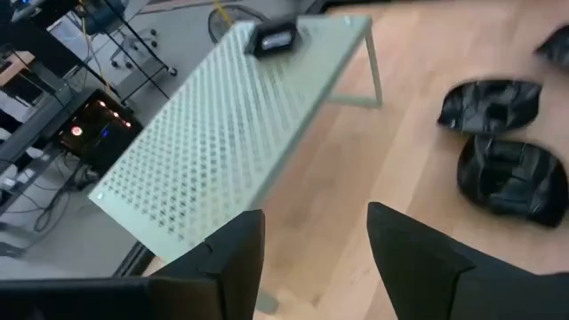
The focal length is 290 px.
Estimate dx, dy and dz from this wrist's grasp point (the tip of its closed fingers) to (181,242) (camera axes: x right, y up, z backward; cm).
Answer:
(-9.6, -4.6, -12.5)

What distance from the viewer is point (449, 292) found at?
6.0cm

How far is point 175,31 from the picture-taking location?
313.7 centimetres

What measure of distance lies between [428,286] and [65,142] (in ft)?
8.437

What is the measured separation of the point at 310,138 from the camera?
432 millimetres

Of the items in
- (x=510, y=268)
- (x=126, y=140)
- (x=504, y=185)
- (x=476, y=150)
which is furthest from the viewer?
(x=126, y=140)

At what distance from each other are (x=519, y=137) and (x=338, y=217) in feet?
0.707

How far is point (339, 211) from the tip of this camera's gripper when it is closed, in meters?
0.246

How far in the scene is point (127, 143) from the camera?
2.343m

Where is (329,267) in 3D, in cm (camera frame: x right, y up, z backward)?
(4.7, -11.4, -31.4)

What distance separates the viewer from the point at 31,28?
2.025 metres

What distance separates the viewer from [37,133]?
1.915 meters

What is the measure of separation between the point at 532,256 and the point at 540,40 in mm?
290

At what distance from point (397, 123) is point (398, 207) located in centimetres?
12.3

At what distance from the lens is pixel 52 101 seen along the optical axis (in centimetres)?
188.9

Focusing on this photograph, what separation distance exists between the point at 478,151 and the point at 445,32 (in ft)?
0.812

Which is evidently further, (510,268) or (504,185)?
(504,185)

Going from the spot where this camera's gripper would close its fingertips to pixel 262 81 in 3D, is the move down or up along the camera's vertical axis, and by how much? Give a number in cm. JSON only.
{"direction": "up", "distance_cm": 11.0}

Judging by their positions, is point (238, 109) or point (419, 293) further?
point (238, 109)

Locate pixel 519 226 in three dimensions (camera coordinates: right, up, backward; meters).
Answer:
(0.217, -0.059, -0.265)

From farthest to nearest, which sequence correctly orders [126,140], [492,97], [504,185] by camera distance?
1. [126,140]
2. [492,97]
3. [504,185]

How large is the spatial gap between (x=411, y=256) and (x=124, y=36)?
3.609 meters

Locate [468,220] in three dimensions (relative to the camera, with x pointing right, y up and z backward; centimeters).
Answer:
(18.1, -5.7, -28.4)

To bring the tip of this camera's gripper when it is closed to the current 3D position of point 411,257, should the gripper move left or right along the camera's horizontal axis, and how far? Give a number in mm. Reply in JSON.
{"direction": "right", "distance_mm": 22}

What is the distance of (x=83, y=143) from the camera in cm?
212.8

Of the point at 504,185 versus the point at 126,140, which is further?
the point at 126,140

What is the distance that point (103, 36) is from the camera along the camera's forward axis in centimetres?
296.6
